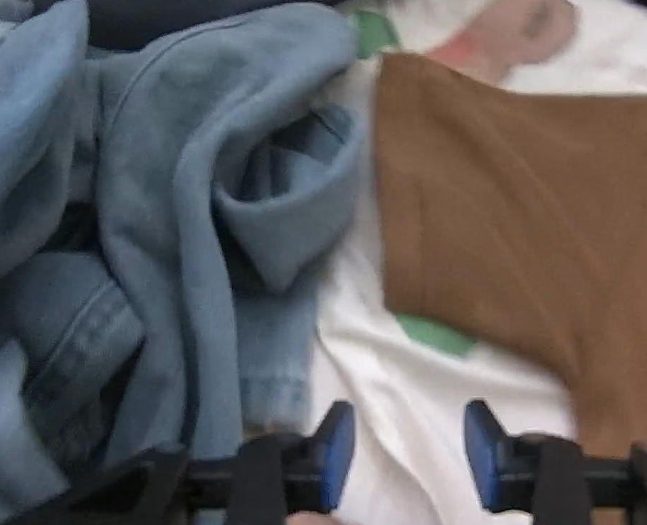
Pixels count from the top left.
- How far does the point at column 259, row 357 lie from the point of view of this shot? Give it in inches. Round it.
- 8 inches
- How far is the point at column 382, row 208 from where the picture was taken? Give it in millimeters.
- 250 millimeters
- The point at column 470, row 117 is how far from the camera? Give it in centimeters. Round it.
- 30 centimeters
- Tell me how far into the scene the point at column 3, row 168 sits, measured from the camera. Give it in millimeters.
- 106 millimeters
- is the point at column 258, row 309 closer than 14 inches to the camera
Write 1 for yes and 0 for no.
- 1
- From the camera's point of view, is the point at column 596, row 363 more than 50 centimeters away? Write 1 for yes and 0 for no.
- 0
